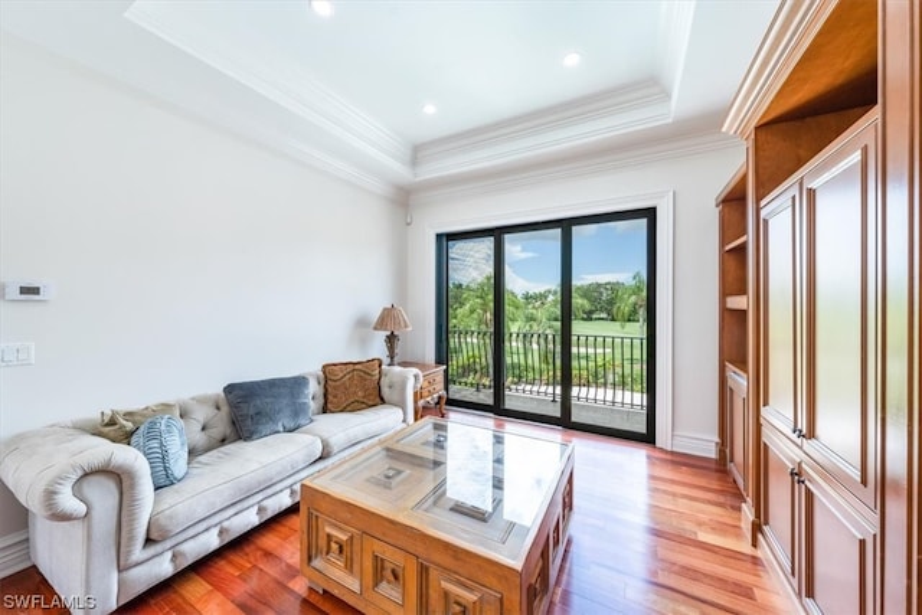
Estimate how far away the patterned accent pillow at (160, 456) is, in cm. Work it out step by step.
Endpoints: (148, 418), (182, 479)
True size ≈ 34.5 cm
Apparent size = √((182 − 148)² + (479 − 418)²) = 70 px
Focal length ≈ 360 px
Distance = focal length × true size / apparent size = 360 × 34.5 / 70 = 177.4 cm
